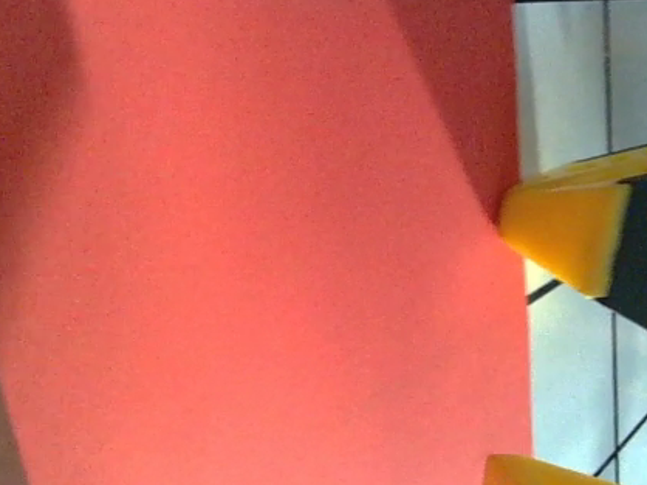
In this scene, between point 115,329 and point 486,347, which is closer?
point 115,329

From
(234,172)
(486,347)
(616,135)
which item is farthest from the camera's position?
(616,135)

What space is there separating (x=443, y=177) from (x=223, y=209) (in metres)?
0.074

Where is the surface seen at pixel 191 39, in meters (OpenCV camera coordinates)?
(-0.025, -0.039, 0.118)

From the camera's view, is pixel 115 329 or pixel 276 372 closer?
pixel 115 329

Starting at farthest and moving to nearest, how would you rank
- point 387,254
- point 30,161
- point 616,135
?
point 616,135 → point 387,254 → point 30,161

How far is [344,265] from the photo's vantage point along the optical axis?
5.94 inches

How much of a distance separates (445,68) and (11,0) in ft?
0.366

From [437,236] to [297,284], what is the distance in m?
0.052

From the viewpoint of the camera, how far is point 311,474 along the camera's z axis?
5.85 inches

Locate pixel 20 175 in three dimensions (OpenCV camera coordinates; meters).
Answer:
(-0.048, -0.011, 0.098)

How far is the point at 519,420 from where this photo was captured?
0.705 ft

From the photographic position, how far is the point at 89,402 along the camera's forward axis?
4.28 inches

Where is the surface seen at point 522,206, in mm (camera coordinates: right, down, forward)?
(61, -11, 186)

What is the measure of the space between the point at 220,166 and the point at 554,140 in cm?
13.9

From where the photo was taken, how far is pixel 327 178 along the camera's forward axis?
0.474 feet

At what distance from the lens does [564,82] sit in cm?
21.8

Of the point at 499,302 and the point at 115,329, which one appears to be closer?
the point at 115,329

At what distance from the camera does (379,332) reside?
0.161m

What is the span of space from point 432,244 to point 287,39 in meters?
0.071

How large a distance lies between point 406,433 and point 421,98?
9.3 cm

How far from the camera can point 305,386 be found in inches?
5.72

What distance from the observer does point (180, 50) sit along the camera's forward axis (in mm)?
116
